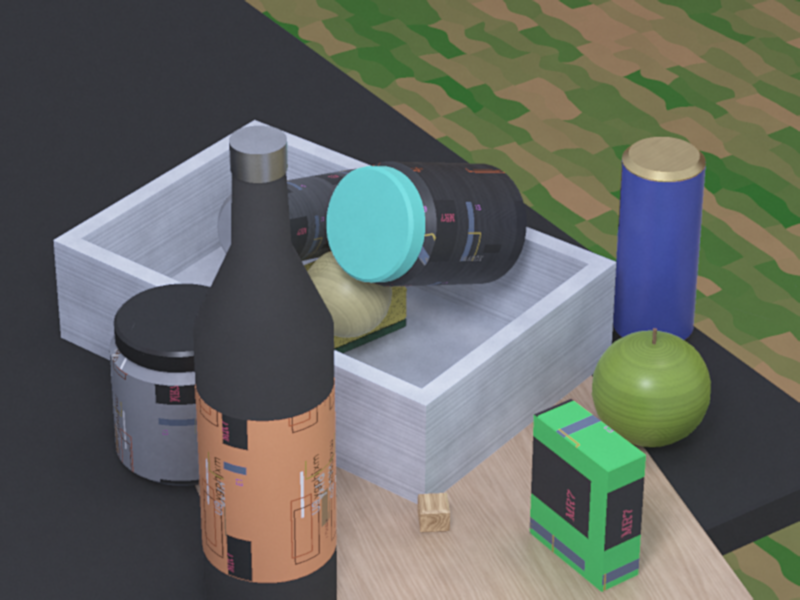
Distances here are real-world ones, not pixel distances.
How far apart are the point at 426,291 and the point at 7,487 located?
0.335m

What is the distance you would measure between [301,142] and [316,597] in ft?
1.393

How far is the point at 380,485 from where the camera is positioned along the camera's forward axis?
164.8cm

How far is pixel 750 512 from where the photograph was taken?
1634mm

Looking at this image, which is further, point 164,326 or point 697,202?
point 697,202

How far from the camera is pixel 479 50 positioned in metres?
4.088

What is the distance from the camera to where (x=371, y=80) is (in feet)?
13.147

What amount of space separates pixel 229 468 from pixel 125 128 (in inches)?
23.66

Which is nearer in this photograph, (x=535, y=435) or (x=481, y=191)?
(x=535, y=435)

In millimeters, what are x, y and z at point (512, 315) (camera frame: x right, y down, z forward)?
(74, 10, 1785)

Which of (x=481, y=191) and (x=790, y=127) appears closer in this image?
(x=481, y=191)

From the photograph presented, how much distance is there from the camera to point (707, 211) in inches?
145.52

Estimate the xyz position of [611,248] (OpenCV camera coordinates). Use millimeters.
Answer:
(282, -69, 3615)

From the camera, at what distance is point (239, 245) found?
1.419 meters

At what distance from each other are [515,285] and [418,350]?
0.076 metres

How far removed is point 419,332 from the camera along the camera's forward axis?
5.857 feet

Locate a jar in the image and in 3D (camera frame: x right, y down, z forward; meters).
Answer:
(426,223), at (0.016, -0.046, 1.648)

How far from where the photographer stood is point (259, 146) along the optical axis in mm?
1391

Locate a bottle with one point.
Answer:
(265,399)
